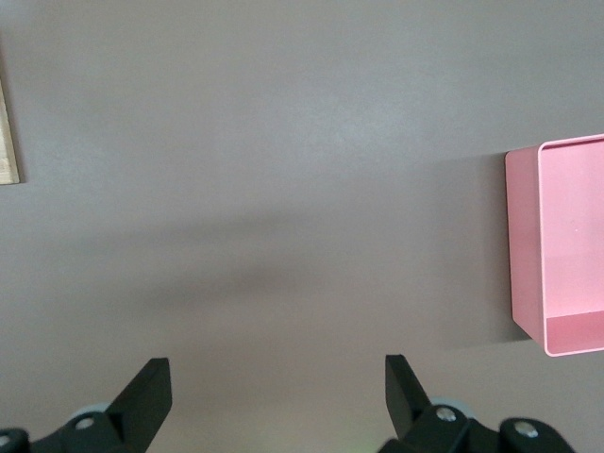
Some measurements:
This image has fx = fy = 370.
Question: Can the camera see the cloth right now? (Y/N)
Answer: N

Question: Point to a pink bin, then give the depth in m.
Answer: (566,244), 0.62 m

